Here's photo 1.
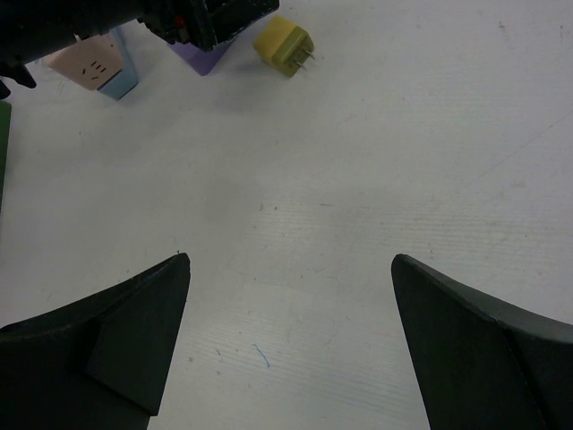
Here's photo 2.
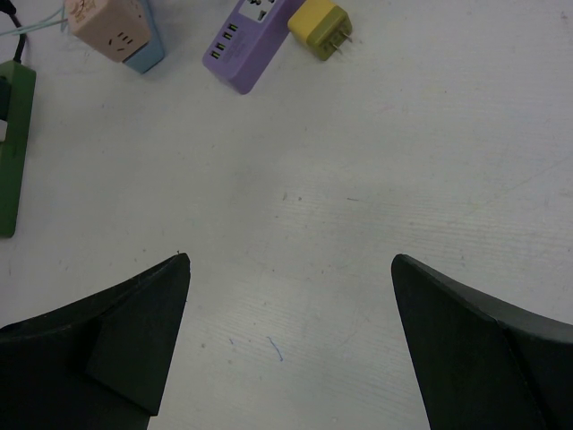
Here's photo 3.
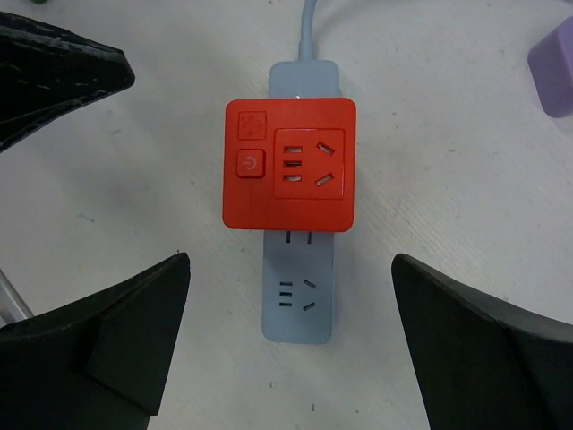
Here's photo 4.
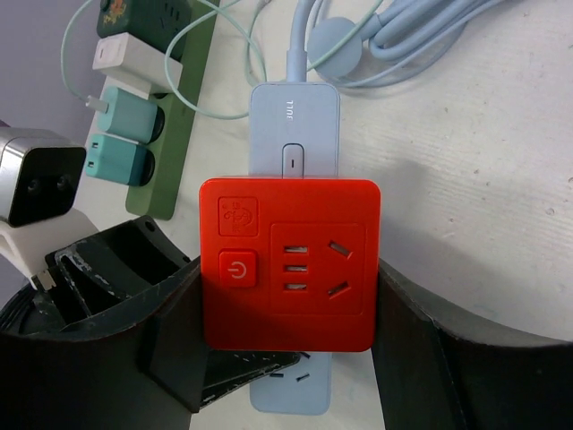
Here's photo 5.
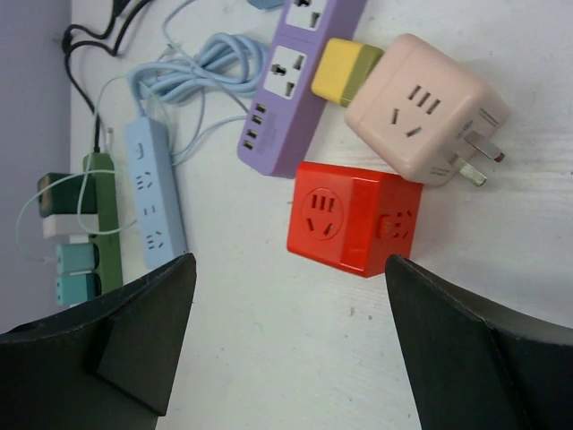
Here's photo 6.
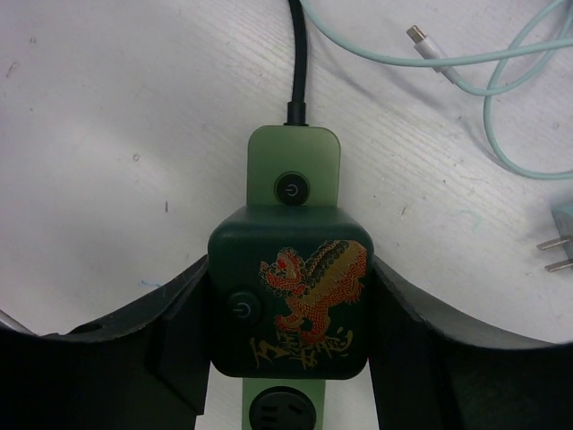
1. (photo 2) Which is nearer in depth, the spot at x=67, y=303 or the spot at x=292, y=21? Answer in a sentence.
I'd say the spot at x=292, y=21.
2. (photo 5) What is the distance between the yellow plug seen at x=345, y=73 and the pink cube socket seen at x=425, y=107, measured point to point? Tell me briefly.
Straight line: 83 millimeters.
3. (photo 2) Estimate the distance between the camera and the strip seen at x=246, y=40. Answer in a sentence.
The strip seen at x=246, y=40 sits about 330 millimeters away.
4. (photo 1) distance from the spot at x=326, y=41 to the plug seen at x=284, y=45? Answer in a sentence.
It comes to 45 millimeters.
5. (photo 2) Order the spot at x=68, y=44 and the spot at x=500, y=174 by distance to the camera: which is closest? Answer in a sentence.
It looks like the spot at x=500, y=174 is nearer.
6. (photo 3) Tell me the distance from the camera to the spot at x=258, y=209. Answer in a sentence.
The spot at x=258, y=209 sits about 157 millimeters away.
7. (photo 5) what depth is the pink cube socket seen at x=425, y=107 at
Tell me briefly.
About 168 millimeters.
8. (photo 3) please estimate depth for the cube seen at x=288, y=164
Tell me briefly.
About 157 millimeters from the camera.
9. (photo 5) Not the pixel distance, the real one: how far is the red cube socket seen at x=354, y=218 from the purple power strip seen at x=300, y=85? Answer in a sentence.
They're about 116 millimeters apart.
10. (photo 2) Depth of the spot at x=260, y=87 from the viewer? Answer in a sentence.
The depth is 352 millimeters.
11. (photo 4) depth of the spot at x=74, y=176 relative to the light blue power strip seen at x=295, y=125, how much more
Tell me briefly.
48 millimeters, approximately.
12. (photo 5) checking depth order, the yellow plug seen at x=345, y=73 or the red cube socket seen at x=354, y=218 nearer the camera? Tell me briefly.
The red cube socket, I think.
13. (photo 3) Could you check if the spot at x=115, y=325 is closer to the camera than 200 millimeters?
Yes.
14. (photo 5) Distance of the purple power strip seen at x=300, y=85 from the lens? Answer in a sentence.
I'd estimate 253 millimeters.
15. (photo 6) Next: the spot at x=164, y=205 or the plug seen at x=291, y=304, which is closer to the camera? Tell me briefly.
The plug seen at x=291, y=304, by the look of it.
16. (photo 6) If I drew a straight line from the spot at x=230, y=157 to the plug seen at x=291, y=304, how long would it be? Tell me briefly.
Straight line: 115 millimeters.
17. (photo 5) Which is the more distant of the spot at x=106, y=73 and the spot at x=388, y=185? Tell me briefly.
The spot at x=106, y=73.
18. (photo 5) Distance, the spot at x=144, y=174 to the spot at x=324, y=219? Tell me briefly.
Somewhere around 273 millimeters.
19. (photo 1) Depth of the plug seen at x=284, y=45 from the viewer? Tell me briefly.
Roughly 326 millimeters.
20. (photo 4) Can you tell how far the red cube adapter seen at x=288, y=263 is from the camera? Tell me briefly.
About 117 millimeters from the camera.
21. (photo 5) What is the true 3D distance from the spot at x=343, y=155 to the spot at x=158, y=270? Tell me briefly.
Approximately 179 millimeters.
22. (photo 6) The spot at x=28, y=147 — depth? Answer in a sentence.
It's roughly 220 millimeters from the lens.
